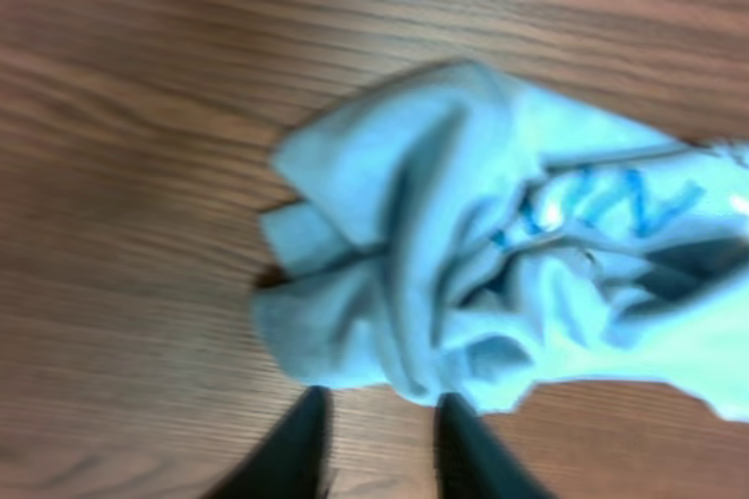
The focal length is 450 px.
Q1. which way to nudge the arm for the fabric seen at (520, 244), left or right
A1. Right.

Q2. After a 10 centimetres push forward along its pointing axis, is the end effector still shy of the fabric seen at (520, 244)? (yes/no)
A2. No.

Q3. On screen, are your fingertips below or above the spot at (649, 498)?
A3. Above.

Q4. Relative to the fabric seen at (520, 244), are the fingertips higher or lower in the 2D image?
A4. Lower.

